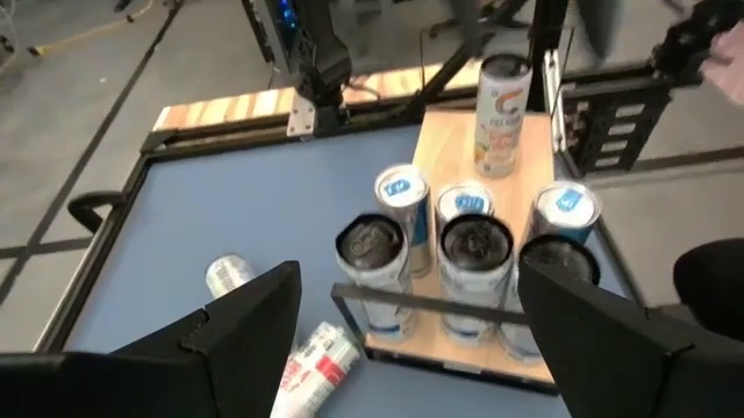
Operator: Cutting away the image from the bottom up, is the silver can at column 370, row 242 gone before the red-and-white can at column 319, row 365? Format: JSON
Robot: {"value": "no"}
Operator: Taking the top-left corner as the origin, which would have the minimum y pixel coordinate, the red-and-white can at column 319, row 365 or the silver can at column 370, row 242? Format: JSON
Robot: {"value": "the silver can"}
